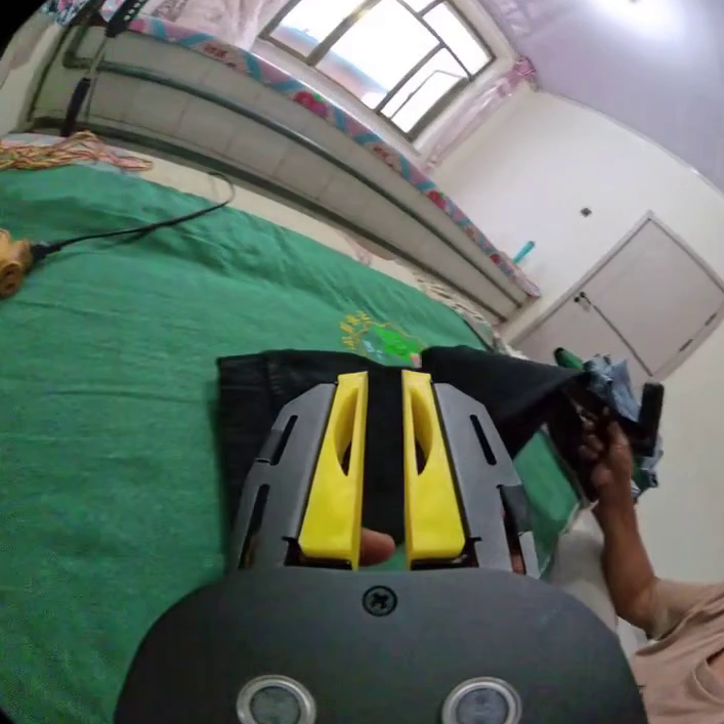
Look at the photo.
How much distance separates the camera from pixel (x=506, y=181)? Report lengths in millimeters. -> around 2682 millimeters
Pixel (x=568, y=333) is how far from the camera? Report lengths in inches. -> around 84.2 inches
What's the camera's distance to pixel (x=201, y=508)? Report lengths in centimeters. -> around 16.6 centimeters
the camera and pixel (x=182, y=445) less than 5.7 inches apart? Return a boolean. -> false
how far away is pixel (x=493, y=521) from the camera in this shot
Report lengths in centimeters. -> around 6.1 centimeters
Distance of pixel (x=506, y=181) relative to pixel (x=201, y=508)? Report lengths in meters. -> around 3.741 meters
